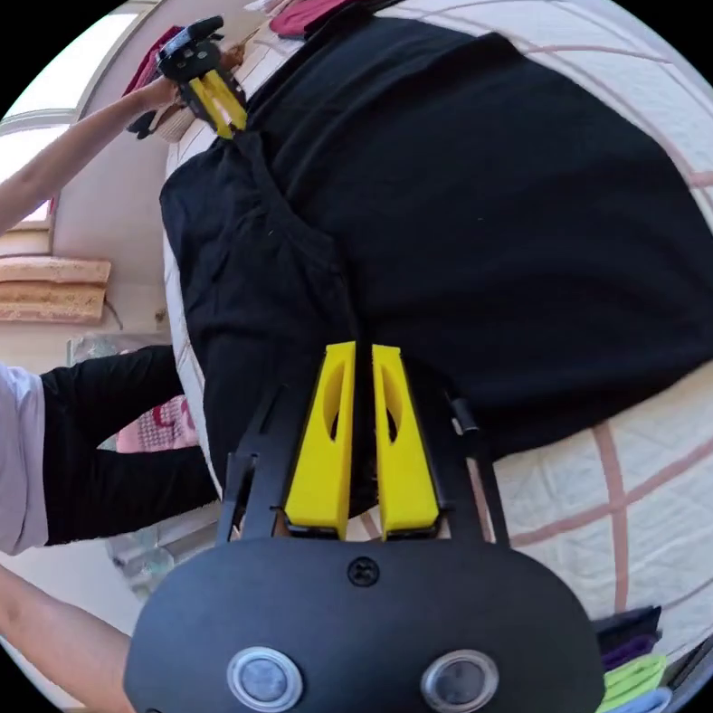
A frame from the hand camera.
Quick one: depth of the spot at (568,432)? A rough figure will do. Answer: Roughly 4 inches.
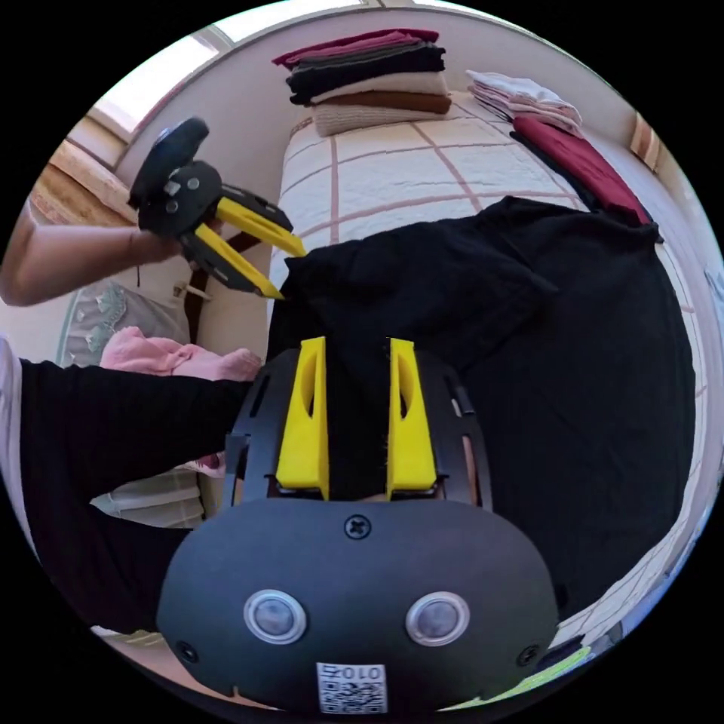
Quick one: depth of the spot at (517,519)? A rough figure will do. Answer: Roughly 6 inches.
